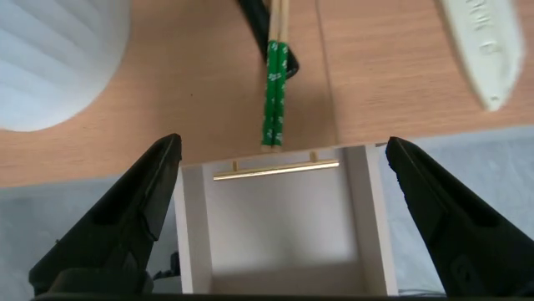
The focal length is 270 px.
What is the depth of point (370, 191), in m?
0.471
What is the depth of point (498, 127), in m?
0.193
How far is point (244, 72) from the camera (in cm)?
20.9
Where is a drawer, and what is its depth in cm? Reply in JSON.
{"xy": [284, 233], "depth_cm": 61.0}
